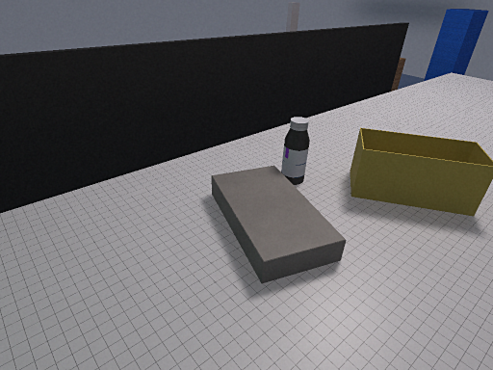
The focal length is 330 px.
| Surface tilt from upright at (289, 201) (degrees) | 90 |
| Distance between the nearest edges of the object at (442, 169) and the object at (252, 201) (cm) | 10.9 |
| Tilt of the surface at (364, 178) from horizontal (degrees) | 90 |
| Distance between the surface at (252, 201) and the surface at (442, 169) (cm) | 29.5 |
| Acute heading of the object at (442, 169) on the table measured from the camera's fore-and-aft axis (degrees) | 78 |
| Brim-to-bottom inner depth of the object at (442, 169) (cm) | 8.8 |
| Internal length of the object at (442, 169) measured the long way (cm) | 18.8 |
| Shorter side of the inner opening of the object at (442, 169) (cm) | 8.9 |
